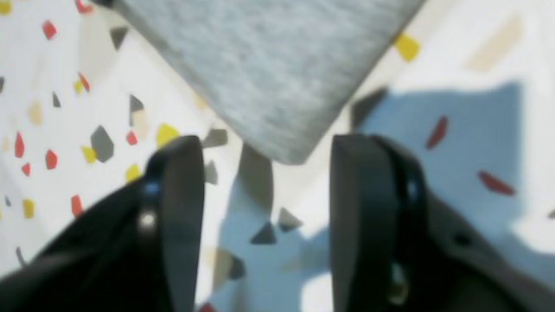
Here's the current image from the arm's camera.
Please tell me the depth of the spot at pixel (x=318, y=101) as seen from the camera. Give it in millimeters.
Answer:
130 mm
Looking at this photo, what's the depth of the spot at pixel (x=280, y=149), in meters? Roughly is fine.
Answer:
0.14 m
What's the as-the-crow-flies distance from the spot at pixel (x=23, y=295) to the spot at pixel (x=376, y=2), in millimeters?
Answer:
100 mm
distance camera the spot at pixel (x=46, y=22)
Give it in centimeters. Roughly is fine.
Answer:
20 cm
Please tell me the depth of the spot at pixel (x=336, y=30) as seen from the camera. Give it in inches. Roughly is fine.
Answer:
5 in
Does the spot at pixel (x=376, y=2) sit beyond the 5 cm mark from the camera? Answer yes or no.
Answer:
Yes
